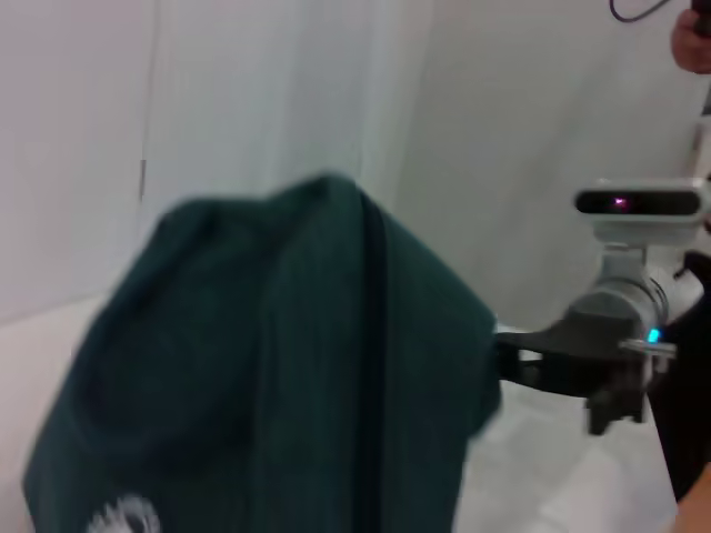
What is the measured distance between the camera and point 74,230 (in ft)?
2.19

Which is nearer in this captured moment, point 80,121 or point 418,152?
point 80,121

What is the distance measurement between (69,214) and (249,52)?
0.35 m

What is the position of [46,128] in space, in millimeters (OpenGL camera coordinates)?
(-265, 124, -598)

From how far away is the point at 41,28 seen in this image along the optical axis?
0.56m

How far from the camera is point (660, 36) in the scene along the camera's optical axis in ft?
4.93

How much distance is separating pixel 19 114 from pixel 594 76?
1.32 m

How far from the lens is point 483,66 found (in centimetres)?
159.3

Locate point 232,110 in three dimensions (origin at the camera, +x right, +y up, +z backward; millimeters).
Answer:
(-150, 207, -879)

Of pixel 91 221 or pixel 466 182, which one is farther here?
pixel 466 182

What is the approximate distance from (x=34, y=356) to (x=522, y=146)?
1.29 m

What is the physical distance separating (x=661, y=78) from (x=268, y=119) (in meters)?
1.00

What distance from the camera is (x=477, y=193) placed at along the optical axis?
1.64 metres

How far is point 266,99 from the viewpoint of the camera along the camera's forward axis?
0.95 metres

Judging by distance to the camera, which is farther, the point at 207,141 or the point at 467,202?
the point at 467,202

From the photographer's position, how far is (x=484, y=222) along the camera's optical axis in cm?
164.7

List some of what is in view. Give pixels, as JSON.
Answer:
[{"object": "blue bag", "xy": [268, 366]}]

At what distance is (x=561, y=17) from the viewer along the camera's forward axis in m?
1.54
